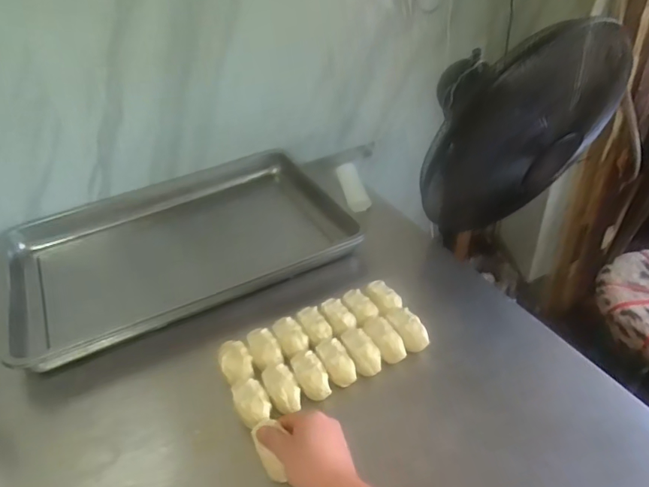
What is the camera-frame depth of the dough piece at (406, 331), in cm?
77.0
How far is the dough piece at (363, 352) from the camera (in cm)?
74.4
